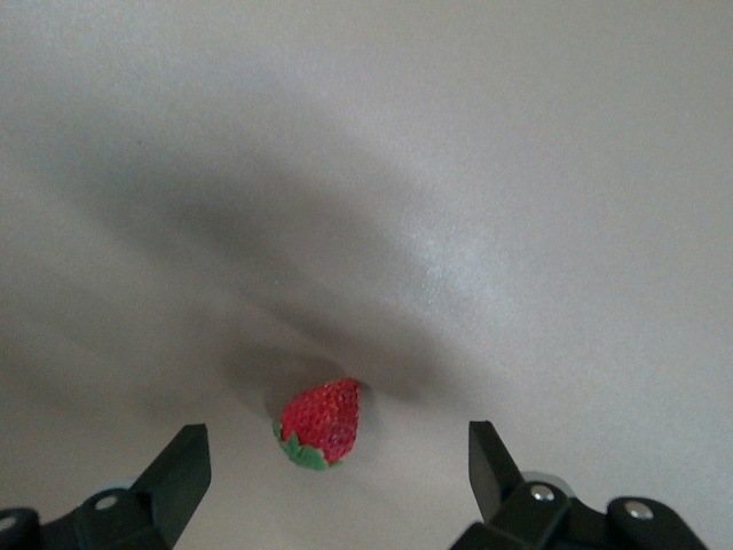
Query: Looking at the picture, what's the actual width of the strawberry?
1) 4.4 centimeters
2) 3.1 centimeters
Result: 2
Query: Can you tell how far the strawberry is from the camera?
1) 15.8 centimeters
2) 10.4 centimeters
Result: 1
